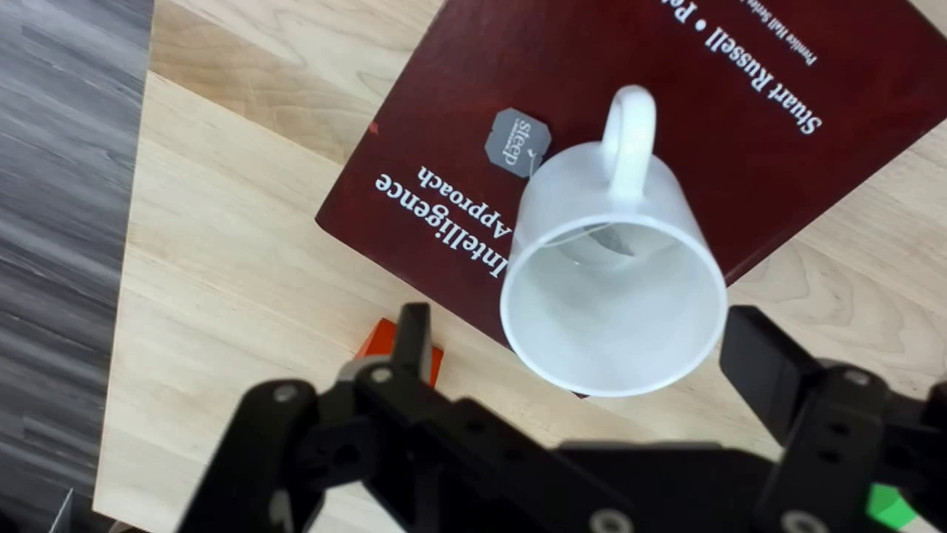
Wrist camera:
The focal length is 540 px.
<question>With a dark bar growing down from the image's top, would the grey tag at <518, 143> stay uncovered longer than the cup?
[A] no [B] yes</question>
<answer>A</answer>
<question>To drag a selection box from the center of the grey tag at <518, 143> to the center of the cup in top-origin pixel coordinates, would the y displacement be negative or positive?
[A] positive [B] negative</question>
<answer>A</answer>
